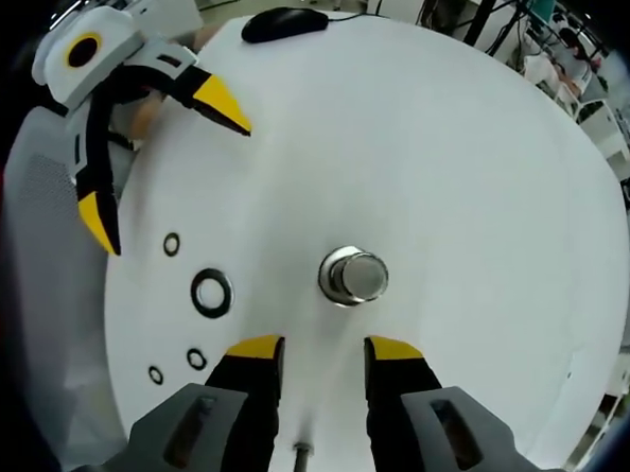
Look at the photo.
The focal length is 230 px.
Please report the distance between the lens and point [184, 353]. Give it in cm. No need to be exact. 14 cm.
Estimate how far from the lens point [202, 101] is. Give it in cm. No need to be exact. 12 cm.
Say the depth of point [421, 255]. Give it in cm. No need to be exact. 14 cm.
